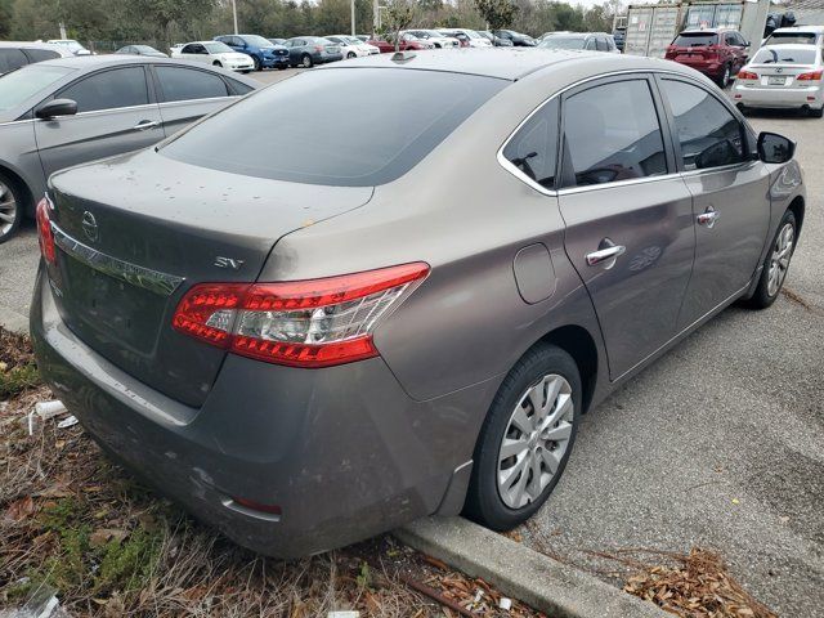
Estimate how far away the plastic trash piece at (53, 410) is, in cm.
318.0
